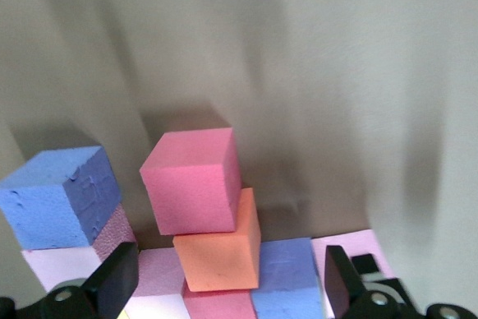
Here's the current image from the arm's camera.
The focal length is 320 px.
Is the gripper's horizontal pixel coordinate smaller or larger than the light blue block at (x=57, y=202)'s, when x is measured from the left edge of the camera image?
[1] smaller
[2] larger
2
Between the light blue block at (x=57, y=202) and the pink block at (x=190, y=172), which would min() with key set to pixel x return, the light blue block at (x=57, y=202) or the pink block at (x=190, y=172)?
[1] the light blue block
[2] the pink block
1
